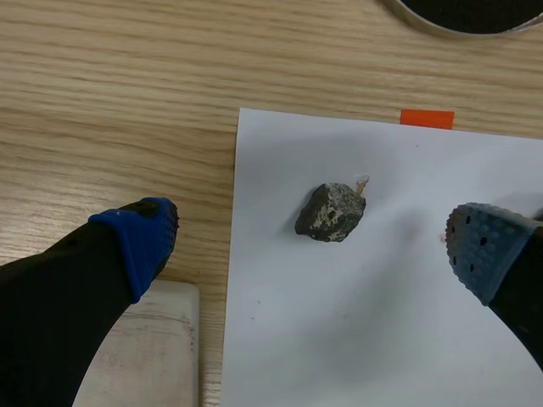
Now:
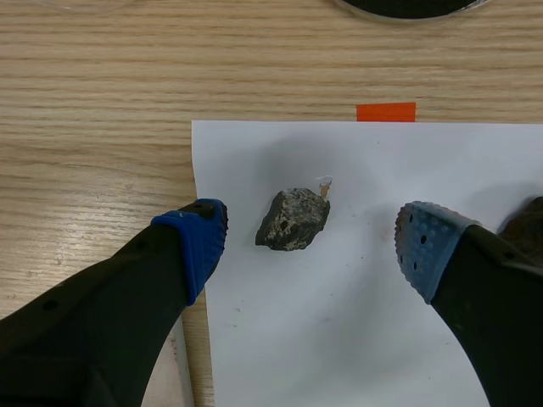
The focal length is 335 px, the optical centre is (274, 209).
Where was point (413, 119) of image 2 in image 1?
[450, 127]
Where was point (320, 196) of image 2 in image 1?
[357, 192]
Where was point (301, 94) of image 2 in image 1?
[351, 93]
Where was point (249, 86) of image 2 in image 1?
[302, 80]
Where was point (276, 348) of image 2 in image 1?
[291, 343]
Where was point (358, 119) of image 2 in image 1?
[401, 122]
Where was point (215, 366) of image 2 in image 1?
[226, 360]
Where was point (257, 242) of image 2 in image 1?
[298, 231]
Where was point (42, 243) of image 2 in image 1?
[59, 222]
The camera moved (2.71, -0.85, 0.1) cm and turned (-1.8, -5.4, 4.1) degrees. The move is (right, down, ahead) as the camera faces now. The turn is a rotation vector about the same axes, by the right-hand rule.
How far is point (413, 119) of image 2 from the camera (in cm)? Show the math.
In image 1: (450, 127)
Lens distortion: small
With the camera's turn undone = (450, 127) rotated by (1.8, 5.4, -4.1) degrees = (487, 96)
Shift in x = 487 - 413 = 74 px
Pixels from centre = 487 - 274 = 213 px
Depth = (focal length · move right - pixels from centre · move ahead) / shift = (335 · 2.71 - 213 · 0.1) / 74 = (907.85 - 21.3) / 74 = 886.55 / 74 = 12.0 cm
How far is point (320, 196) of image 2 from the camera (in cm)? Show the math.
In image 1: (357, 192)
Lens distortion: small
With the camera's turn undone = (357, 192) rotated by (1.8, 5.4, -4.1) degrees = (390, 174)
Shift in x = 390 - 320 = 70 px
Pixels from centre = 390 - 274 = 116 px
Depth = (focal length · move right - pixels from centre · move ahead) / shift = (335 · 2.71 - 116 · 0.1) / 70 = (907.85 - 11.6) / 70 = 896.25 / 70 = 12.8 cm
